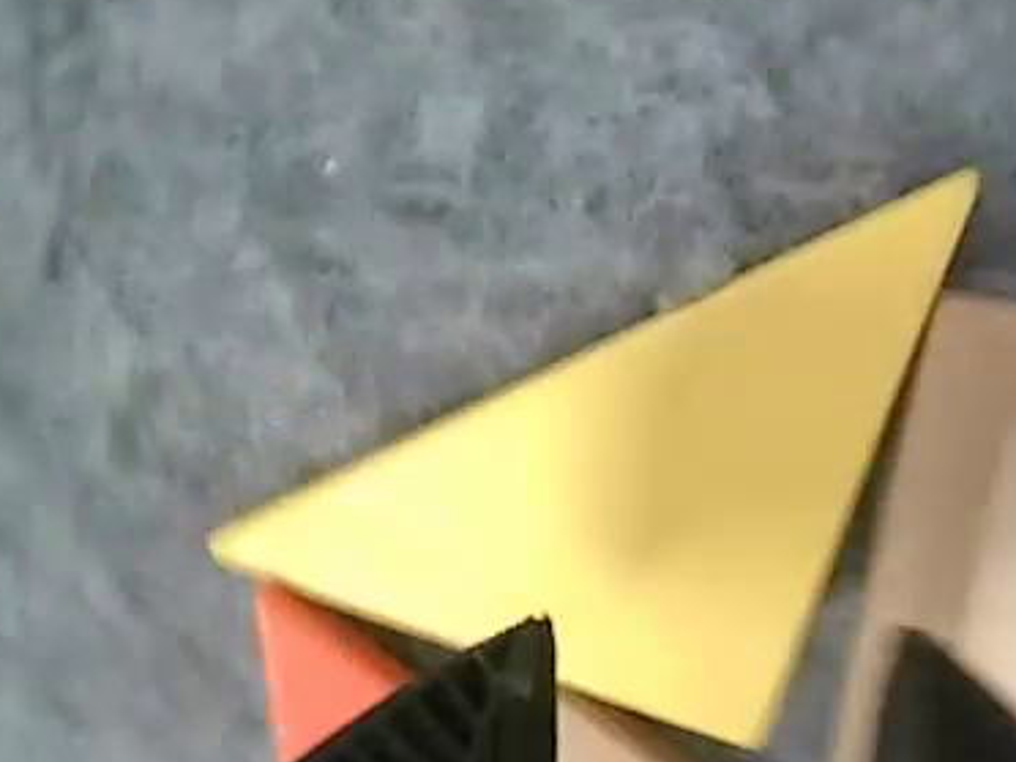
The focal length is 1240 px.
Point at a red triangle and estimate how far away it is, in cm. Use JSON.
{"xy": [326, 673], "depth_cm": 15.3}
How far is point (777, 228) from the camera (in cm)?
13.9
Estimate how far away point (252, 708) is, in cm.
16.4
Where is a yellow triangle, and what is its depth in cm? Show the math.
Position in the image: (654, 490)
Edges: (588, 351), (768, 725)
Size in pixels = √((768 − 588)² + (725 − 351)²) = 415 px
Physical size ≈ 4.9 cm
Distance from the camera = focal length × physical size ÷ size in pixels = 1240 × 4.9 ÷ 415 = 14.6 cm
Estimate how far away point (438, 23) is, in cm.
13.8
